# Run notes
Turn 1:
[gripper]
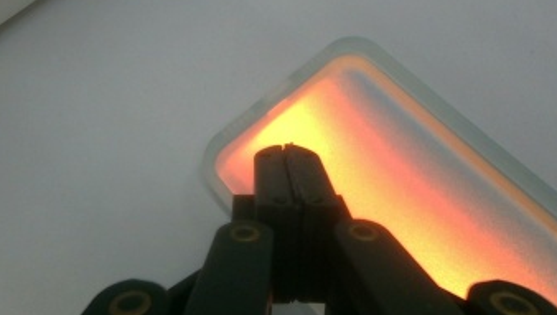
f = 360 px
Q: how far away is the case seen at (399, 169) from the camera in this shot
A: 0.121 metres
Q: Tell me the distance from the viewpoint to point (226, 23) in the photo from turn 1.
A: 0.141 metres
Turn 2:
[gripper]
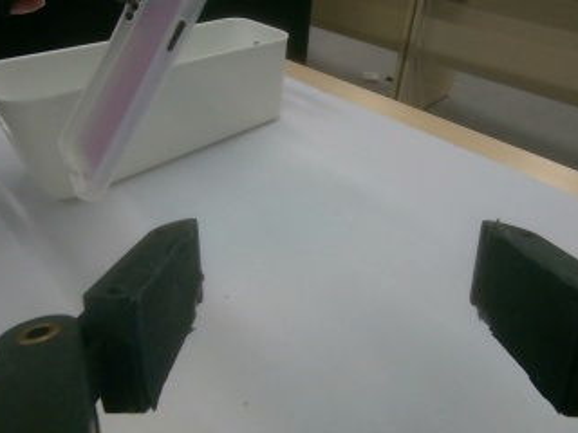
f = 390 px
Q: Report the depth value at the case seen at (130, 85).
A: 0.210 metres
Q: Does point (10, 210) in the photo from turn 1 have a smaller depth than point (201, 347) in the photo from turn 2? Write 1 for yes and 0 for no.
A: 1
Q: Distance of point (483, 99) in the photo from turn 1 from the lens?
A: 0.128 metres
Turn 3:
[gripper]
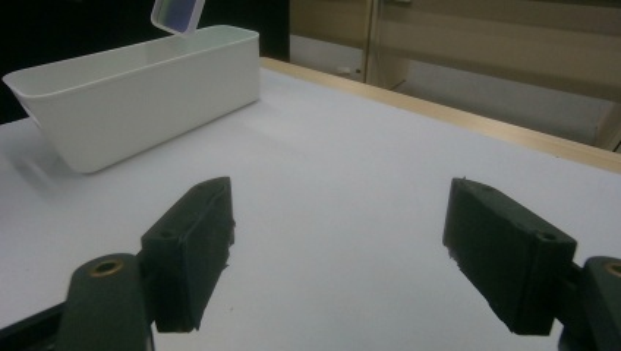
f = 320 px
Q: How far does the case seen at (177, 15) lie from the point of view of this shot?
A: 0.377 metres
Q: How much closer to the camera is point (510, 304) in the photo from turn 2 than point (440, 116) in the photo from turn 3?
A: 0.397 metres
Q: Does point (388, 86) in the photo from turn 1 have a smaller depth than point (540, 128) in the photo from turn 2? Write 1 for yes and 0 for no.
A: 1
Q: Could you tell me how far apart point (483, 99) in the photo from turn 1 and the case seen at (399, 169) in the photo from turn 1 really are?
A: 0.040 metres
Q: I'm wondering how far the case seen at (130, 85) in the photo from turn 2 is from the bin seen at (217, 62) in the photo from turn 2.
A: 0.171 metres
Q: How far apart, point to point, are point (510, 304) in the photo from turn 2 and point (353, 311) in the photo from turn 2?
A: 0.186 metres
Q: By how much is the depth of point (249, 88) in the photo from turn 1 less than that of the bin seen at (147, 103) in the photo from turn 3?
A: 0.215 metres
